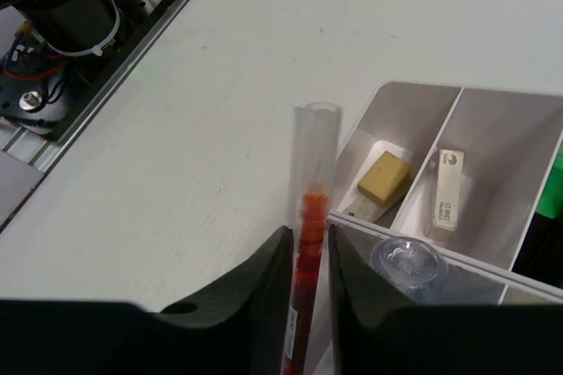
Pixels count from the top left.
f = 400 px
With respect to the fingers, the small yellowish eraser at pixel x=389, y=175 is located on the right.
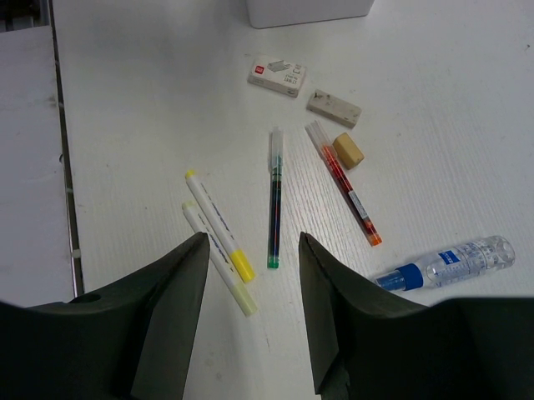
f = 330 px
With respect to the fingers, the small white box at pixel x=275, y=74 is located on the right.
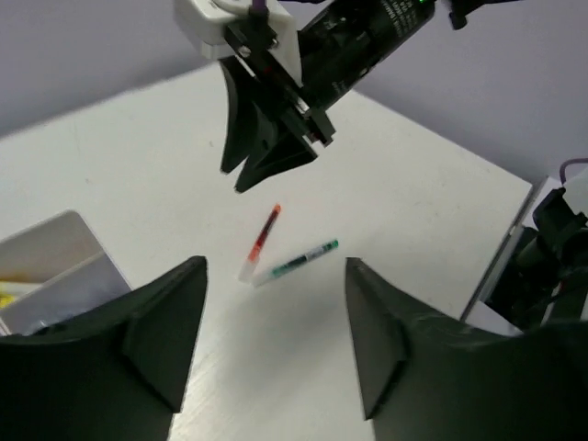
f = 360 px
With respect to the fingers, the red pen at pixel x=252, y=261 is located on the left.
